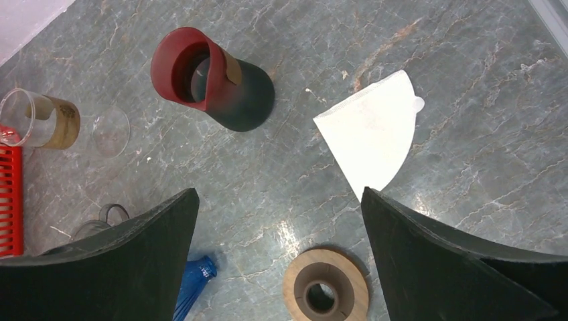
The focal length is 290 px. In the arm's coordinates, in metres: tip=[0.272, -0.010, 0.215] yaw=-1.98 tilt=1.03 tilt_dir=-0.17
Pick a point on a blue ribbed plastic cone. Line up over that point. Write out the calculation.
Blue ribbed plastic cone: pixel (199, 272)
Spot straight below the gripper: (344, 191)
Error right in the image ≈ -0.177 m
Error up in the image ≈ -0.101 m
Image right, in the arm's axes = (cos(yaw), sin(yaw)) = (cos(-1.98), sin(-1.98)) = (-0.398, -0.917)
Image up, in the arm's axes = (-sin(yaw), cos(yaw)) = (0.917, -0.398)
Move = error right × image right + error up × image up = -0.177 × (-0.398, -0.917) + (-0.101) × (0.917, -0.398) = (-0.022, 0.203) m
Target = tip + move = (0.272, -0.010) + (-0.022, 0.203) = (0.250, 0.193) m
Length of the move = √((-0.022)² + 0.203²) = 0.204 m
Lined up already (within 0.02 m)? 0.204 ≥ 0.02, so no
